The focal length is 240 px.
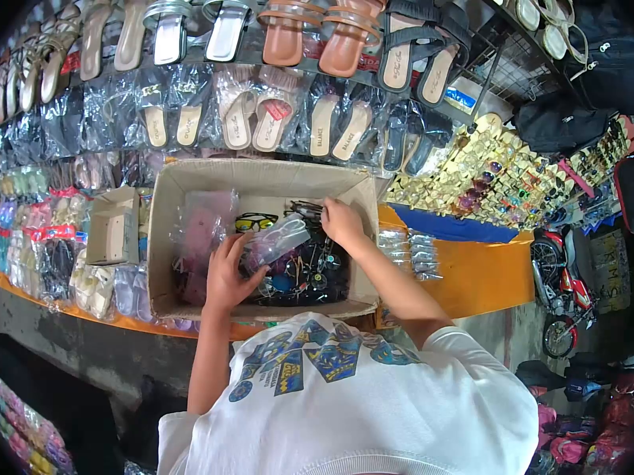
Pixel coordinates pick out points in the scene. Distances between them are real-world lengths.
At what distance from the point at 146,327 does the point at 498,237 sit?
1.777 meters

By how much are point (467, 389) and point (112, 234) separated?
931 millimetres

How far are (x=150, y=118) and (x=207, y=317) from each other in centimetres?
46.4

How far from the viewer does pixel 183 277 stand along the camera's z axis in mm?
567

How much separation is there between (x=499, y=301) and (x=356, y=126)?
1319 millimetres

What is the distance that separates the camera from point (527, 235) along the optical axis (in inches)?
49.59

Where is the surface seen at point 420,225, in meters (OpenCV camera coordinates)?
(0.486, -0.058, 1.080)

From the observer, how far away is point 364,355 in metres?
0.247

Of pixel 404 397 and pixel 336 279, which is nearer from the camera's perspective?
pixel 404 397

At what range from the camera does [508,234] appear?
3.835ft

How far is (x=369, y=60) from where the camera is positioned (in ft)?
1.407

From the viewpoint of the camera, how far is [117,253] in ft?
1.904

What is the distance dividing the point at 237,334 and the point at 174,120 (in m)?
0.669

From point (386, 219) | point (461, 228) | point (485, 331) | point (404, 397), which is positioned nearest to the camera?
point (404, 397)

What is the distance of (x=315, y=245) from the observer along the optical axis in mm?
686

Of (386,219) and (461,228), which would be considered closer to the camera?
(386,219)

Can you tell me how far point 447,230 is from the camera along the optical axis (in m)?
1.109

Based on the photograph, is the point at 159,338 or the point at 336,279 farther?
the point at 159,338

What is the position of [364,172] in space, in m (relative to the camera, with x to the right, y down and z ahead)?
(0.119, -0.164, 0.588)

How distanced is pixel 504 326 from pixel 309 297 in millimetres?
2376

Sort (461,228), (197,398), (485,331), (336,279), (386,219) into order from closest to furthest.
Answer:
1. (197,398)
2. (336,279)
3. (386,219)
4. (461,228)
5. (485,331)

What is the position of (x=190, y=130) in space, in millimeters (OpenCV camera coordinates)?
(-289, -244, 463)

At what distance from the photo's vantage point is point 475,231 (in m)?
1.136
